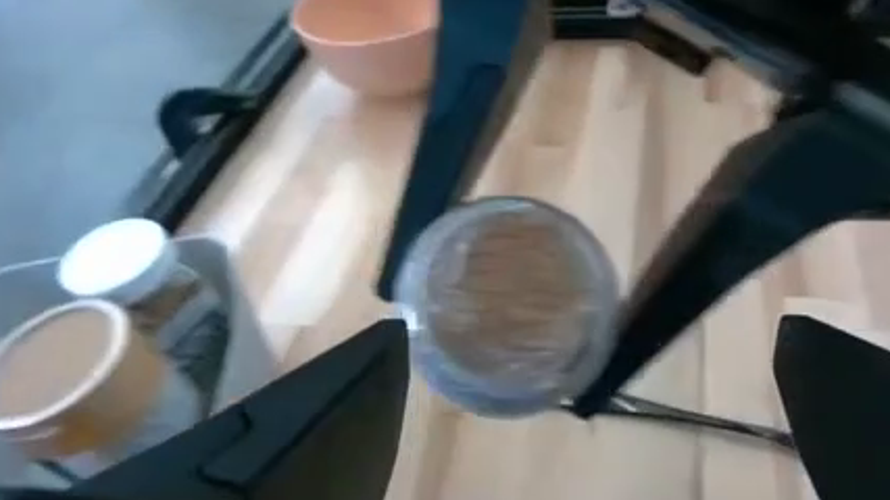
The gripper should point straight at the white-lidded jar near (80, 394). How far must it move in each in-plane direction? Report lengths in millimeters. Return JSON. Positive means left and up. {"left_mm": 174, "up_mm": -84}
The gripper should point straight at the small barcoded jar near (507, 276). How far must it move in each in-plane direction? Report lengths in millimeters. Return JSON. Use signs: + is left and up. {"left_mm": 15, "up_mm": 8}
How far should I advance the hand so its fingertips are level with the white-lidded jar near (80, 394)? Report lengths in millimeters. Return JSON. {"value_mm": 109}
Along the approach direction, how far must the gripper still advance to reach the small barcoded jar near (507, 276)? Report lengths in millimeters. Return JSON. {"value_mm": 10}
